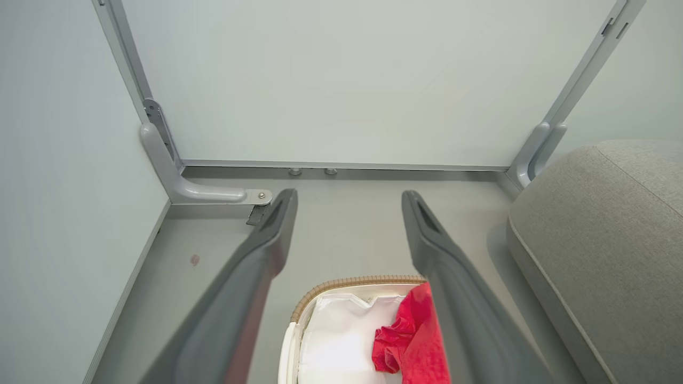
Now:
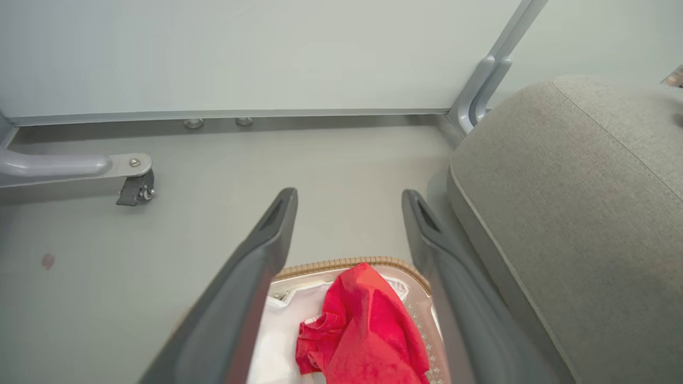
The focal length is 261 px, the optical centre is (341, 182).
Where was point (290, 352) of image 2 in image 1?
[368, 352]
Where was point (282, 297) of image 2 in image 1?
[368, 302]
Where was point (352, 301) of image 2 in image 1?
[421, 310]
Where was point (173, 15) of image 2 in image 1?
[301, 100]
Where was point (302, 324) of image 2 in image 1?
[379, 328]
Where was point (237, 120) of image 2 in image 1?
[325, 170]
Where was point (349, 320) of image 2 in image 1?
[418, 327]
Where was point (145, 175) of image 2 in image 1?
[265, 206]
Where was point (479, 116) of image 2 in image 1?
[537, 174]
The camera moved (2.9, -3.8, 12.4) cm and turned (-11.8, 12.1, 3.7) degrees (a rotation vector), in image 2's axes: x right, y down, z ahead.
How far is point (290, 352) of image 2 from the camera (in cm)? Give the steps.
Same point in image 1: (368, 352)
Lens distortion: small
With the camera's turn undone = (368, 352) rotated by (11.8, -12.1, -3.7) degrees = (321, 283)
Parallax in y = 283 - 352 = -69 px
Pixels from centre = 283 - 182 = 101 px
Depth = (focal length × move down - pixels from centre × move ahead) / parallax = (261 × (-3.8) - 101 × 12.4) / (-69) = (-991.8 - 1252.4) / (-69) = -2244.2 / (-69) = 32.5 cm
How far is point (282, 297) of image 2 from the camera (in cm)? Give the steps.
Same point in image 1: (368, 302)
Lens distortion: small
With the camera's turn undone = (368, 302) rotated by (11.8, -12.1, -3.7) degrees = (318, 241)
Parallax in y = 241 - 297 = -56 px
Pixels from centre = 241 - 182 = 59 px
Depth = (focal length × move down - pixels from centre × move ahead) / parallax = (261 × (-3.8) - 59 × 12.4) / (-56) = (-991.8 - 731.6) / (-56) = -1723.4 / (-56) = 30.8 cm
